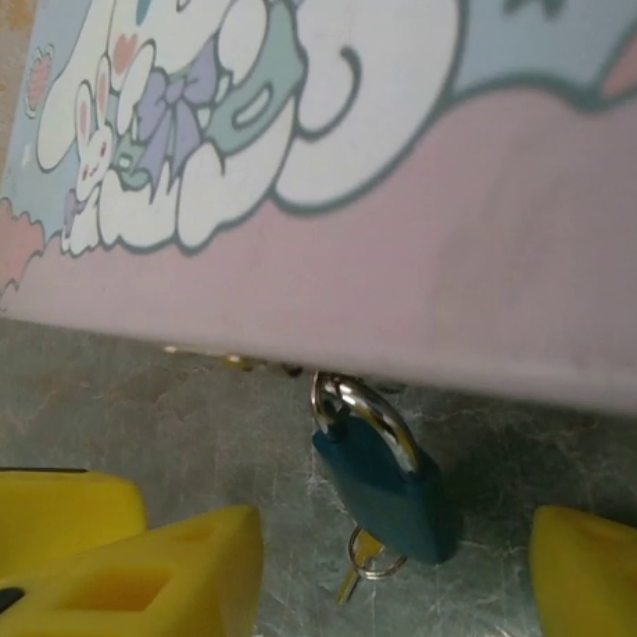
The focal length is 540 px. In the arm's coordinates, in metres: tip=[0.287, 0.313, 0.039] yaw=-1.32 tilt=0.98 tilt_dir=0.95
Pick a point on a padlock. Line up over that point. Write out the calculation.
Padlock: at (389, 485)
Where the gripper would land: (415, 530)
Offset right in the picture: about 0.001 m
Offset up in the picture: about 0.008 m
Picture right, in the arm's axes = (cos(yaw), sin(yaw)) = (cos(-1.32), sin(-1.32)) = (0.248, -0.969)
Picture up, in the arm's axes = (-sin(yaw), cos(yaw)) = (0.969, 0.248)
Move = offset right * picture right + offset up * picture up = 0.001 * (0.248, -0.969) + 0.008 * (0.969, 0.248) = (0.008, 0.001) m
Goal = tip + move = (0.287, 0.313) + (0.008, 0.001) = (0.295, 0.314) m
Distance to move = sqrt(0.008^2 + 0.001^2) = 0.008 m
Lined up already (within 0.02 m)? 0.008 < 0.02, so yes
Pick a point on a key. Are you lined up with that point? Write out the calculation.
Key: at (365, 555)
Where the gripper would land: (415, 530)
Offset right in the picture: about -0.034 m
Offset up in the picture: about -0.010 m
Picture right, in the arm's axes = (cos(yaw), sin(yaw)) = (cos(-1.32), sin(-1.32)) = (0.248, -0.969)
Picture up, in the arm's axes = (-sin(yaw), cos(yaw)) = (0.969, 0.248)
Move = offset right * picture right + offset up * picture up = -0.034 * (0.248, -0.969) + (-0.010) * (0.969, 0.248) = (-0.018, 0.030) m
Goal = tip + move = (0.287, 0.313) + (-0.018, 0.030) = (0.269, 0.343) m
Distance to move = sqrt((-0.018)^2 + 0.030^2) = 0.035 m
Lined up (within 0.02 m)? 0.035 >= 0.02, so no
